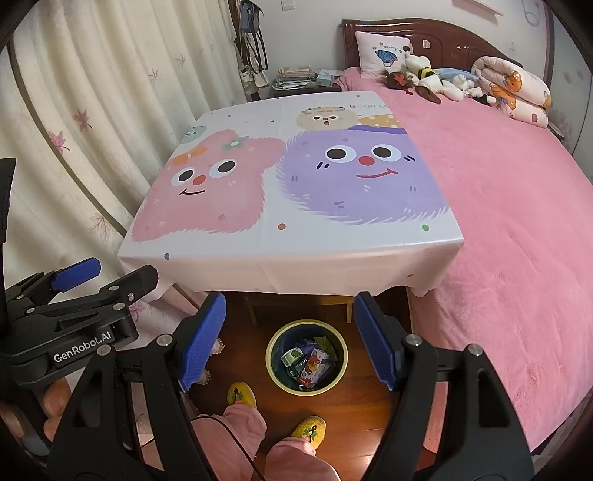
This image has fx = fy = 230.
Estimate the camera's range to the point at (x=233, y=65). Give it in centimetres.
113.9
Estimate the camera's range to the cartoon cloth at pixel (x=297, y=259). Give it in centimetres.
33.8
Estimate the camera's range to the point at (x=218, y=83). Give it in centimetres.
95.2
